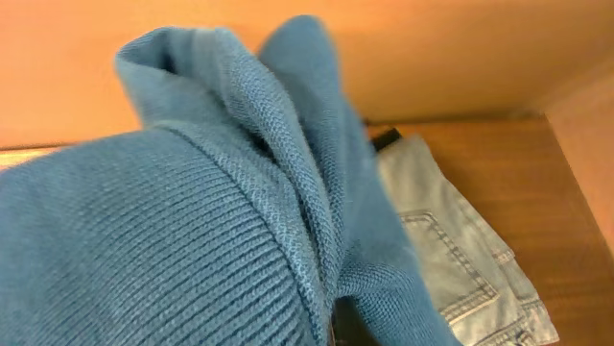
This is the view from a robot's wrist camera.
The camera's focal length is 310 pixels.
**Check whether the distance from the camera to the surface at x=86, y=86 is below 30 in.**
Yes.

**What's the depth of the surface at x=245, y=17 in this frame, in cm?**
24.0 cm.

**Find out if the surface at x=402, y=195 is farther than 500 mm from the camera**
No.

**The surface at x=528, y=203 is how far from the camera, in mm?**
439 mm.

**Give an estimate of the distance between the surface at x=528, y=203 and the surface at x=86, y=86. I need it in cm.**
55.9 cm.

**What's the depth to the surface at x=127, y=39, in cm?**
24.5 cm.

